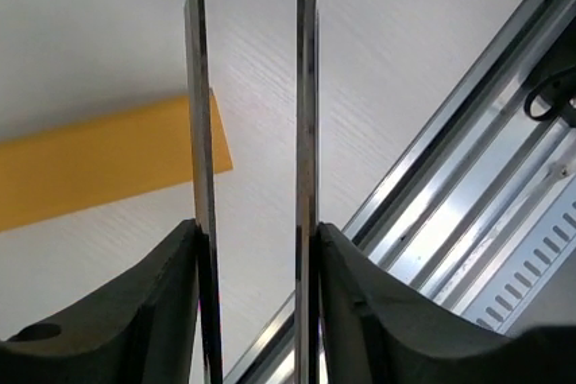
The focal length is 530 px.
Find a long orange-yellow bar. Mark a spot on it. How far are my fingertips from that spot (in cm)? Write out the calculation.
Where the fingertips would meet: at (260, 233), depth ≈ 14.9 cm
Long orange-yellow bar: at (47, 174), depth ≈ 30.0 cm
Ahead = object depth - fingertip depth = 30.0 - 14.9 = 15.1 cm
Right of the fingertips ≈ -12.4 cm
Down from the fingertips ≈ -1.4 cm
Straight-line distance = √(ahead² + right² + down²) = √(15.1² + (-12.4)² + (-1.4)²) = 19.6 cm
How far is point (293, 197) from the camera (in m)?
0.353
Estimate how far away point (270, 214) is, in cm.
35.1
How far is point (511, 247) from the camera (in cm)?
38.4
